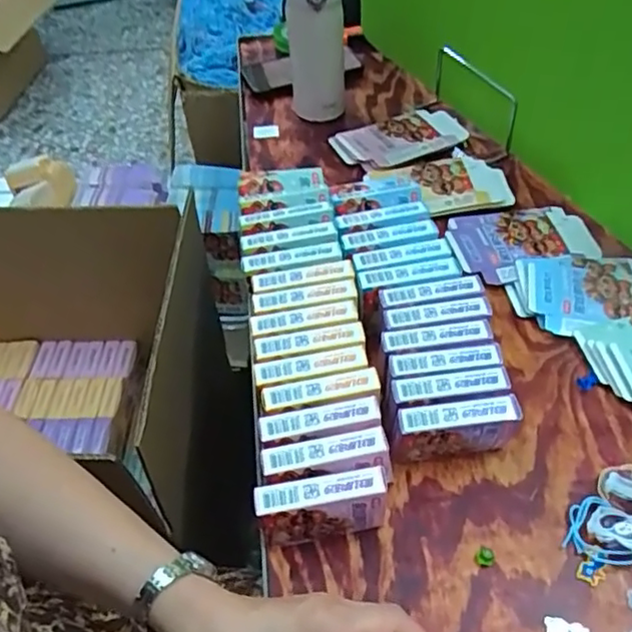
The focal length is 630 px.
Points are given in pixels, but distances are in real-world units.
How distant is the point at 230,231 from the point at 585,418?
2.170ft

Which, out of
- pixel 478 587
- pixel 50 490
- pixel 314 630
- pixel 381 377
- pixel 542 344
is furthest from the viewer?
pixel 542 344

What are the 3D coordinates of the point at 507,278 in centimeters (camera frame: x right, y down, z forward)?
(20.0, -3.9, 65.4)

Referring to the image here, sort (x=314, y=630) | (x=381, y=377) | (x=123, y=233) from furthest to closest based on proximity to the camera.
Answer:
(x=123, y=233)
(x=381, y=377)
(x=314, y=630)

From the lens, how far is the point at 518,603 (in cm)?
44.7

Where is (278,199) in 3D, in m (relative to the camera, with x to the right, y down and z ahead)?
(-0.038, -0.120, 0.672)

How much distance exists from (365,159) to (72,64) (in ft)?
6.59

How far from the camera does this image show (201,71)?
1225 mm

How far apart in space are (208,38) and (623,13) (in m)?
0.90

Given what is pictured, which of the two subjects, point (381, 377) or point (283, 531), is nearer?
point (283, 531)

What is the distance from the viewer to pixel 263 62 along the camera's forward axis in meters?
1.04

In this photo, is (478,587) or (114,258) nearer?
(478,587)

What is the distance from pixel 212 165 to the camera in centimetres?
115.9

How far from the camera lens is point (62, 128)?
7.066 ft

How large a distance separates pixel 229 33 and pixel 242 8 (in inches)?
4.02

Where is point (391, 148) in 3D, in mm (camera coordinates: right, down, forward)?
(97, -212, 817)

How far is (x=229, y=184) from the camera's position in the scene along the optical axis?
1.11 metres

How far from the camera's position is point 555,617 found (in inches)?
17.12

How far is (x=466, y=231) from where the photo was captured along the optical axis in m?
0.70

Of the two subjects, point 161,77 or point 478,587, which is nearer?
point 478,587

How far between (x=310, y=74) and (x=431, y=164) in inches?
8.93

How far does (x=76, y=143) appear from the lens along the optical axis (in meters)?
2.09

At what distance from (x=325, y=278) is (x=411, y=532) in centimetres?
23.5
